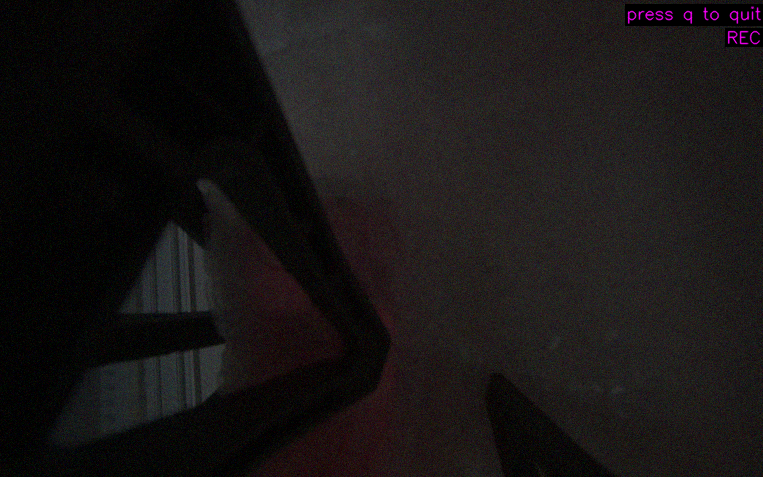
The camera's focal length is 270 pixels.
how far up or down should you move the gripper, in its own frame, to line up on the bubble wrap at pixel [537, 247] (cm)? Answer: Up: 4.2 cm
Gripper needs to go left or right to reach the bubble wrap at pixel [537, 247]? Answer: Right
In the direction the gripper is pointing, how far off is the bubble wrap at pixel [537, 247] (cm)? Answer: Approx. 2.3 cm
